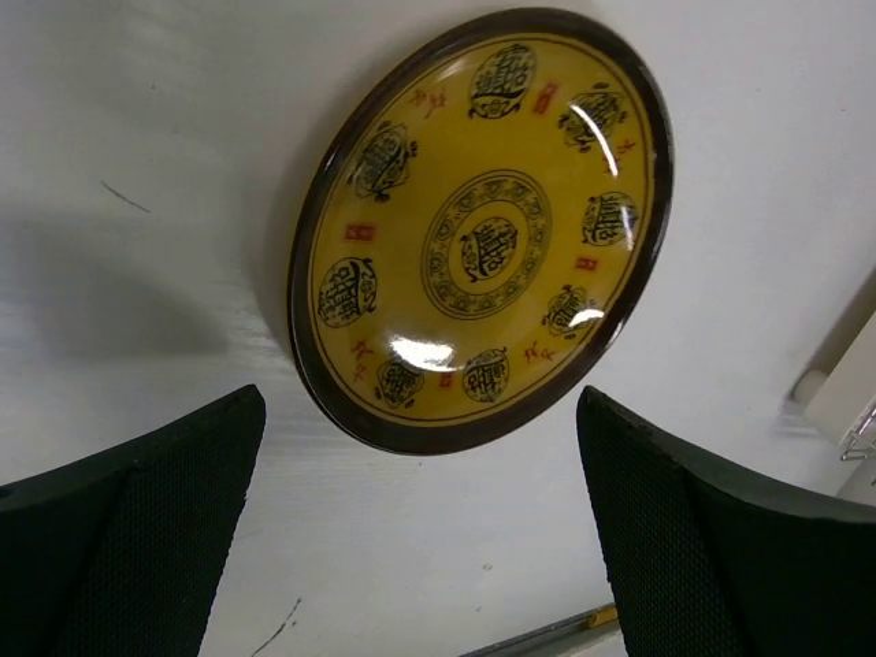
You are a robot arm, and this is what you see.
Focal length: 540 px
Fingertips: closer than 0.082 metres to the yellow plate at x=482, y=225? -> yes
